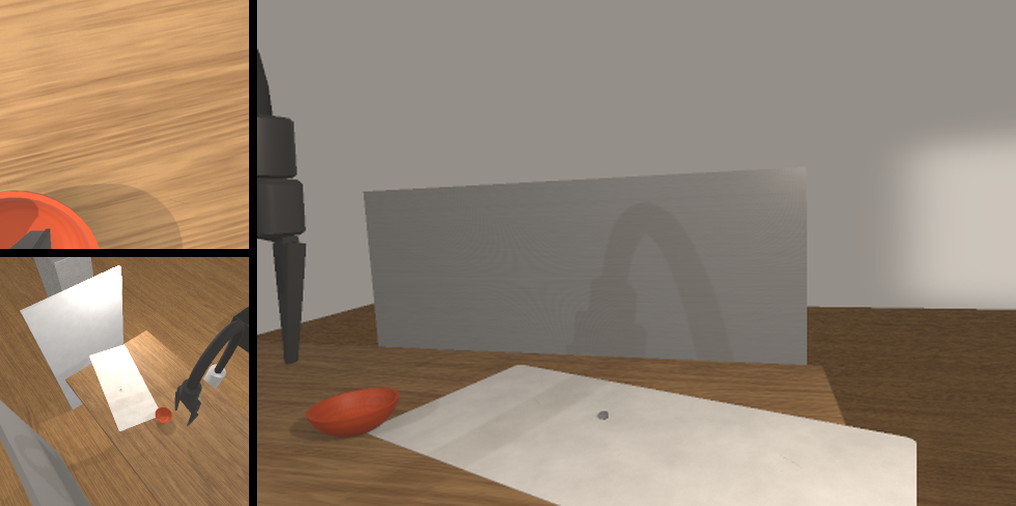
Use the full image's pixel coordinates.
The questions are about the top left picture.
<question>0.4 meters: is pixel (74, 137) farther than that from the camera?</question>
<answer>no</answer>
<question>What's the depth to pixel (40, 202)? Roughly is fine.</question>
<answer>18 centimeters</answer>
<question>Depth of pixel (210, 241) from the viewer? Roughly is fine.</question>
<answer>21 centimeters</answer>
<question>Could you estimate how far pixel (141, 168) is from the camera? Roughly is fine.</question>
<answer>19 centimeters</answer>
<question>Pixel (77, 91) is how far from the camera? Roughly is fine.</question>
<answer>18 centimeters</answer>
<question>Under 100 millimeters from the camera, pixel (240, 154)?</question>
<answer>no</answer>
